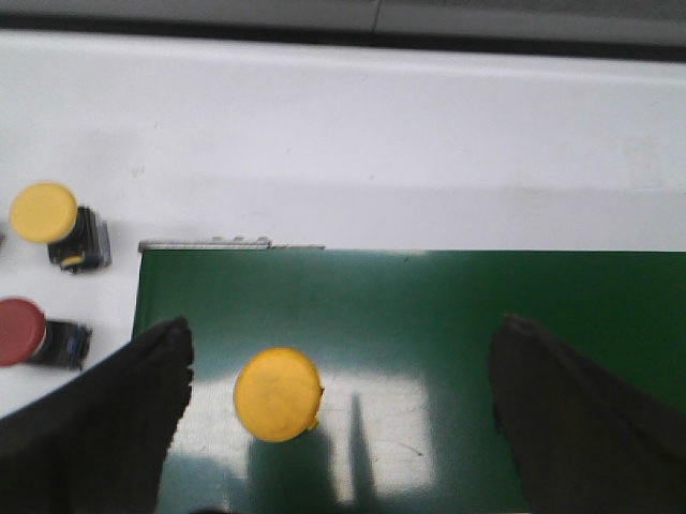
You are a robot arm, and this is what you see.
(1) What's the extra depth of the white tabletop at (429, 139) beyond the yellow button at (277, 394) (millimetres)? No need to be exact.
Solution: 232 mm
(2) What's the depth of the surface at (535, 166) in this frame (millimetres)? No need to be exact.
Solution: 431 mm
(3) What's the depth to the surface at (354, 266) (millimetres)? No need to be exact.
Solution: 321 mm
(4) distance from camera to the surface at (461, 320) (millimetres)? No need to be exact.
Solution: 315 mm
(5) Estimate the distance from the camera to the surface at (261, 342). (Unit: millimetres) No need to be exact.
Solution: 304 mm
